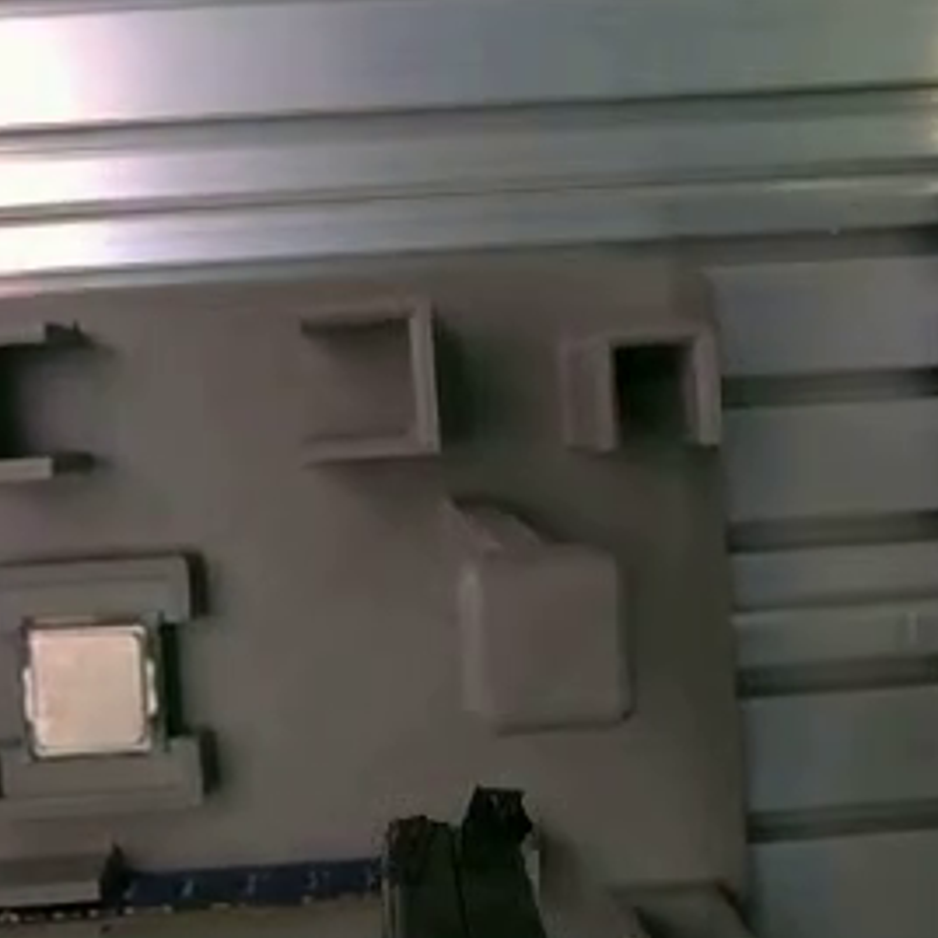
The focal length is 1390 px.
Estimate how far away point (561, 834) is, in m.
0.38
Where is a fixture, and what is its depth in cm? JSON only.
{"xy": [334, 530], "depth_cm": 37.5}
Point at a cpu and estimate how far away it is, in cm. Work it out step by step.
Location: (92, 684)
Endpoints: (91, 624), (91, 754)
Span in the image = 754 - 624 = 130 px
Physical span ≈ 3.4 cm
Distance = focal length * physical span / span in the image = 1390 * 3.4 / 130 = 36.4 cm
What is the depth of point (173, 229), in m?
0.39
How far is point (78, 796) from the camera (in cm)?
36.1
